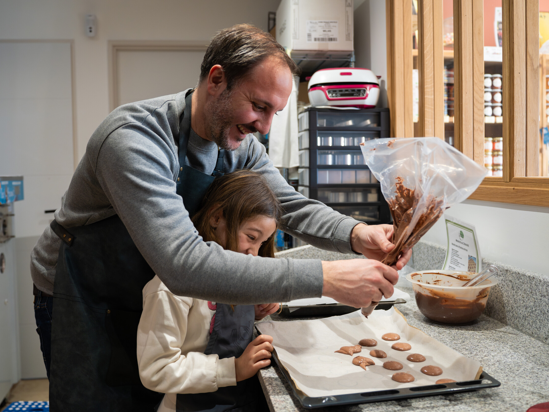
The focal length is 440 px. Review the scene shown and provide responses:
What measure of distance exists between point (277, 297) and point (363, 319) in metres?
0.47

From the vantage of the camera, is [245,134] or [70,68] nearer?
[245,134]

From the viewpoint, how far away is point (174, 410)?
0.97m

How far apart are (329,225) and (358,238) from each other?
0.33 ft

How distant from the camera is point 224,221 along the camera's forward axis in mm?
1079

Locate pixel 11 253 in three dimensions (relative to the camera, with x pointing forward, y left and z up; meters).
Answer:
(2.85, 1.69, -0.30)

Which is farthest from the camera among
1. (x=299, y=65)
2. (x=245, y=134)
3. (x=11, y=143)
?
(x=11, y=143)

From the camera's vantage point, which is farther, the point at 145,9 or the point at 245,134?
the point at 145,9

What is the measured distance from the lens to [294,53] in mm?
2470

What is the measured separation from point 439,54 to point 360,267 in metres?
1.39

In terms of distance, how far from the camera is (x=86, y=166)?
38.8 inches

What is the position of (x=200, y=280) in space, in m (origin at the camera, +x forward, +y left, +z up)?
(0.78, 0.13, -0.13)

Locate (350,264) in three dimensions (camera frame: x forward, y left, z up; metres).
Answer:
(0.83, -0.14, -0.11)

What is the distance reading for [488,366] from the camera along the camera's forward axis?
890mm

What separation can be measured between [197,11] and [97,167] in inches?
110

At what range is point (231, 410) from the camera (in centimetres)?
99

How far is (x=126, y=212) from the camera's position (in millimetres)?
821

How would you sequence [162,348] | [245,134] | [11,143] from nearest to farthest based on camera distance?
[162,348]
[245,134]
[11,143]

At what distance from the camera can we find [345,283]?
81 cm

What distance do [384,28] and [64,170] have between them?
2.42 metres

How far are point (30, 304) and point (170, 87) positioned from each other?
74.5 inches

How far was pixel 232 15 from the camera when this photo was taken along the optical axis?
3326 mm

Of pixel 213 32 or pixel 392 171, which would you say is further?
pixel 213 32
